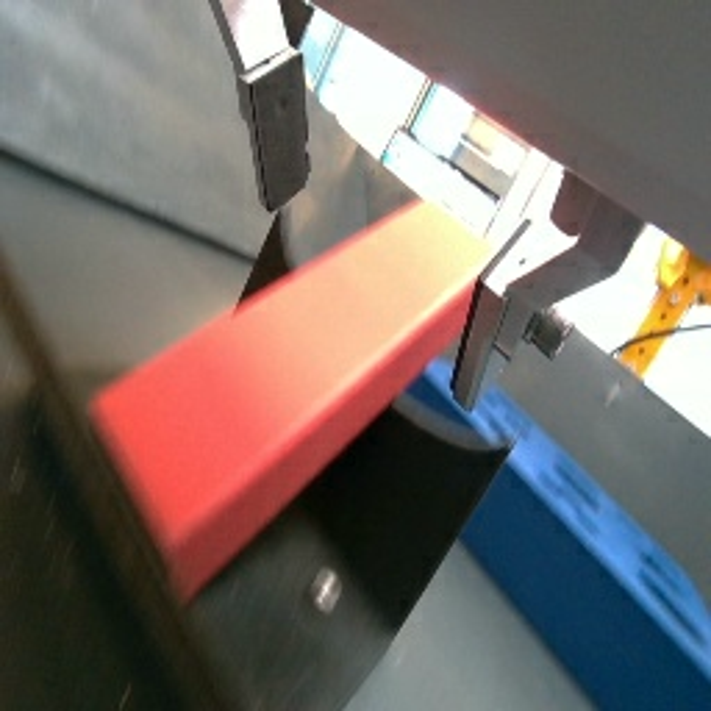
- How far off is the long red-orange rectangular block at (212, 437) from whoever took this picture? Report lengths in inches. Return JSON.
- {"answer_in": 4.3}
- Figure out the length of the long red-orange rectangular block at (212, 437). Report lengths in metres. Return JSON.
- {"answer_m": 0.143}
